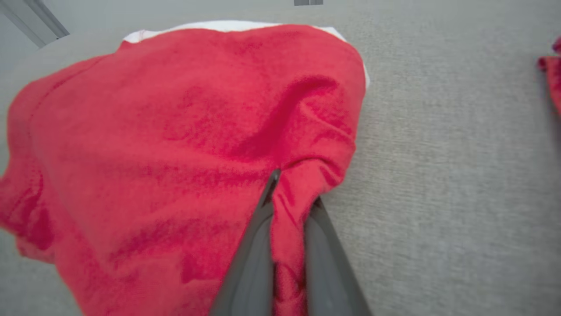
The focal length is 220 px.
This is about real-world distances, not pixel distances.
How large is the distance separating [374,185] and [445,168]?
0.04 meters

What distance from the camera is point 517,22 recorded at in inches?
7.05

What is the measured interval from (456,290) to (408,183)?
48 millimetres

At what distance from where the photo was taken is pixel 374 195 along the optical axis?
0.11m

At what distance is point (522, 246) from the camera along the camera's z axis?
88 millimetres

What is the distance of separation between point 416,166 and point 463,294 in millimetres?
59

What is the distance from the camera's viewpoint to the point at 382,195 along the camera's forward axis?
10.9cm

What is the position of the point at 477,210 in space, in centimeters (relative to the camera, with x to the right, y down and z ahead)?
(9.2, 2.5, 9.8)

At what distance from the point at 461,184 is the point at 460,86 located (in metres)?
0.07

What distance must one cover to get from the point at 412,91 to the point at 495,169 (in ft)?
0.21

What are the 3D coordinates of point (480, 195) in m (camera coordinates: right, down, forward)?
(0.096, 0.019, 0.101)

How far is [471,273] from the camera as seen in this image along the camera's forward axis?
0.09 meters

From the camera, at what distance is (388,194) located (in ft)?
0.36

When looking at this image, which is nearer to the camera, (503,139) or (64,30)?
(503,139)

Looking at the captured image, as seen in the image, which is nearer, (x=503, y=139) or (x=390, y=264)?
(x=390, y=264)

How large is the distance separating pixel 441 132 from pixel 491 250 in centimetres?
6.4

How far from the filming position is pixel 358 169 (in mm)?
118

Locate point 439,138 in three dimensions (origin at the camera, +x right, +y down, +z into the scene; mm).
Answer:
(89, -10, 121)

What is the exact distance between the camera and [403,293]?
0.09 metres

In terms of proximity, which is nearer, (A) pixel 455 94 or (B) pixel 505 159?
(B) pixel 505 159

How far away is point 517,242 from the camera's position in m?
0.09

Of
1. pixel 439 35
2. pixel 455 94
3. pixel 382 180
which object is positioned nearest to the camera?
pixel 382 180

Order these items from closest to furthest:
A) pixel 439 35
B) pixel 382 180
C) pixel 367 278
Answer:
pixel 367 278, pixel 382 180, pixel 439 35
